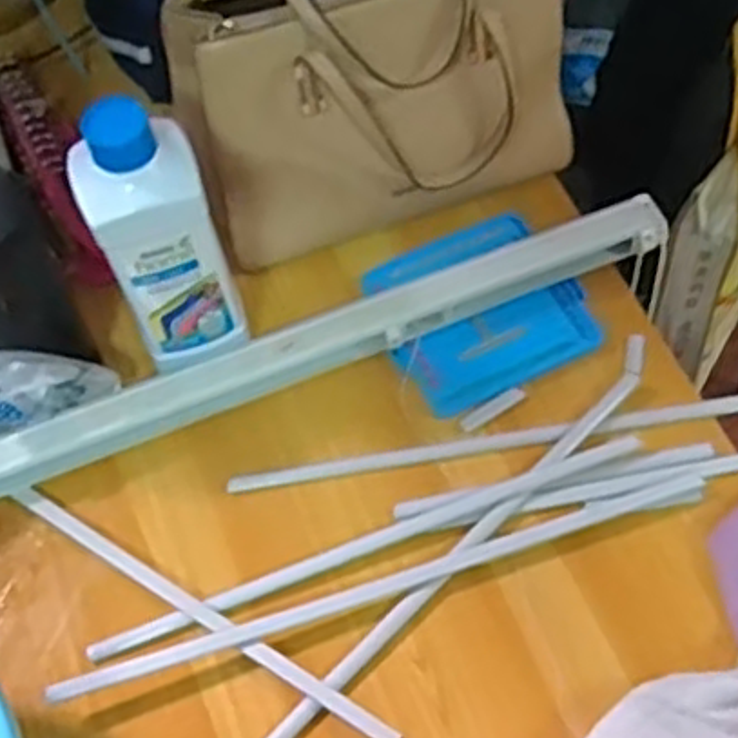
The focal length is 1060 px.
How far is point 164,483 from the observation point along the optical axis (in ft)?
2.598

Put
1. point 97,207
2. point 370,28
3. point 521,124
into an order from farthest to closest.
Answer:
point 521,124 → point 370,28 → point 97,207

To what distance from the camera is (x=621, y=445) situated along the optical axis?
0.763m

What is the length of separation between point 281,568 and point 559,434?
22.7 centimetres

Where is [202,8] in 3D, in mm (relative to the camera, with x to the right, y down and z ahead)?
(-117, -254, 769)

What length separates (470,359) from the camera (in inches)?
32.12

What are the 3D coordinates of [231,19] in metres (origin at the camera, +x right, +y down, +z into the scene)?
(-0.094, -0.240, 0.748)

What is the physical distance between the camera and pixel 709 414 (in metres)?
0.774

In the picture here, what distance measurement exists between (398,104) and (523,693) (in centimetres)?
44.2

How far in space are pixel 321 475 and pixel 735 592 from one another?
30.4 cm

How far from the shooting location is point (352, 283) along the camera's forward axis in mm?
880

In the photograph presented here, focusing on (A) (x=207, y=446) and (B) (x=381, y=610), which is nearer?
(B) (x=381, y=610)

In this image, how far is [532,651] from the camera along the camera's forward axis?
699 mm

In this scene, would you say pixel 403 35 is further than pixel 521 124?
No

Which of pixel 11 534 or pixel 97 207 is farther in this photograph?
pixel 11 534

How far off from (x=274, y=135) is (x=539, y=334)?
0.820 feet

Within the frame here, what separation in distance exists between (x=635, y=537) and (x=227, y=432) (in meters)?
0.310

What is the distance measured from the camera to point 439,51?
78.1 cm

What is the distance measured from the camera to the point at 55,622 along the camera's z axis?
744 millimetres

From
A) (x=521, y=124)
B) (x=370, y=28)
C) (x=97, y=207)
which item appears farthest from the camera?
(x=521, y=124)

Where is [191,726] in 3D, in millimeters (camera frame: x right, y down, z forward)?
(-117, 235, 694)

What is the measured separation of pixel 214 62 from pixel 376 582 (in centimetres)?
37.5

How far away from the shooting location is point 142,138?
26.19 inches
